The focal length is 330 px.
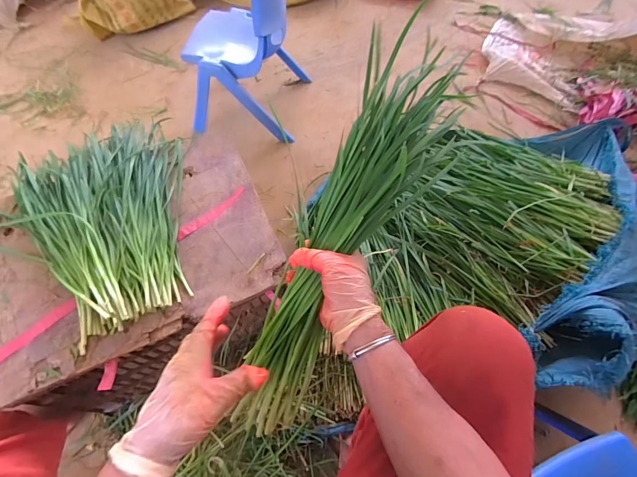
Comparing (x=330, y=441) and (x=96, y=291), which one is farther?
(x=330, y=441)

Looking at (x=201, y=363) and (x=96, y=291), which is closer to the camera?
(x=201, y=363)

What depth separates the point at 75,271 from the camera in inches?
20.89

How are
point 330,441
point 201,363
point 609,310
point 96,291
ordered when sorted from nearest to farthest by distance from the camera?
point 201,363, point 96,291, point 609,310, point 330,441

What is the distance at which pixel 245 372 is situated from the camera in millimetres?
329

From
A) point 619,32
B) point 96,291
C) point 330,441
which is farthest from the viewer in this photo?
point 619,32

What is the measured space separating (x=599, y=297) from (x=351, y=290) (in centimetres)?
53.9

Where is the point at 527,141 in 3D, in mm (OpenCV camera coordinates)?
(666, -311, 1041)

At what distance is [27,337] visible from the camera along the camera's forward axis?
0.520 m

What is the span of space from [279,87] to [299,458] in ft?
3.886

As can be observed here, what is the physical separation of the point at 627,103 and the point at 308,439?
1.463 meters

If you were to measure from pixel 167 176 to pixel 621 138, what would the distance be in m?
1.222

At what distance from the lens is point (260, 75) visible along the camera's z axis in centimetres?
127.9

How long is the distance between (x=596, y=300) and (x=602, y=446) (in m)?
0.248

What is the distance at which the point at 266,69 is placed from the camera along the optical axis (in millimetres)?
1308

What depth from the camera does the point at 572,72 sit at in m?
1.286

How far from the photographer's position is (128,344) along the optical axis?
1.672 ft

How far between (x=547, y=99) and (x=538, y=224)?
2.558 ft

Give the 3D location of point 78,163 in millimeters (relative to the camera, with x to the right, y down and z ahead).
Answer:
(-464, -146, 653)

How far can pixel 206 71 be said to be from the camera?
3.150ft

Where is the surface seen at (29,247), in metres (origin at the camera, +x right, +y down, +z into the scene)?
(-0.506, 0.016, 0.595)

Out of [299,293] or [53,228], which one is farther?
[53,228]

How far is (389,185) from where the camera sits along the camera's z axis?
39.2 cm
